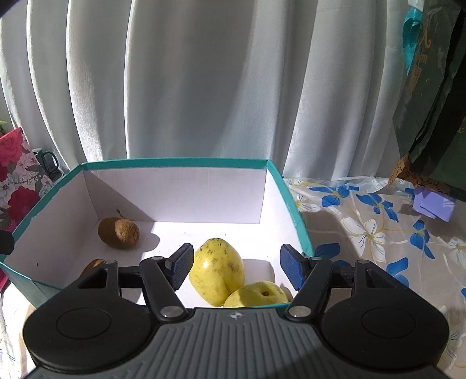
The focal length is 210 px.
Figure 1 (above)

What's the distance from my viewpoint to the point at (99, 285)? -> 0.072 m
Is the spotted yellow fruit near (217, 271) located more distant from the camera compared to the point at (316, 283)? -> yes
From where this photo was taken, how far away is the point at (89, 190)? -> 0.291 m
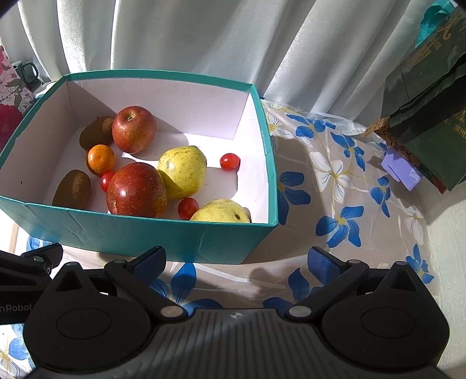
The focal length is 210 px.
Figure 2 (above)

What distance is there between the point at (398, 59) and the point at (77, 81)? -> 0.588 m
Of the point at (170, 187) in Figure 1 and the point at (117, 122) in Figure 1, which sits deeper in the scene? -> the point at (117, 122) in Figure 1
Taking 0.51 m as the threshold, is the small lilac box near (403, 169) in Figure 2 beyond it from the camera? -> no
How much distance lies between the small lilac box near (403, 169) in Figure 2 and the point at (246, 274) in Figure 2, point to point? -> 0.322 m
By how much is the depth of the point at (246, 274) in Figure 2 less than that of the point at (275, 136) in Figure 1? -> 0.184 m
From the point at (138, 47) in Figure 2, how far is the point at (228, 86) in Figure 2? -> 0.233 m
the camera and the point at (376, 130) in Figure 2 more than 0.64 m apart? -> no
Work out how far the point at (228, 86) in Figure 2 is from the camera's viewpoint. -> 0.262 m
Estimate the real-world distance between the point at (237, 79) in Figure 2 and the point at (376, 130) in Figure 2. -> 0.295 m
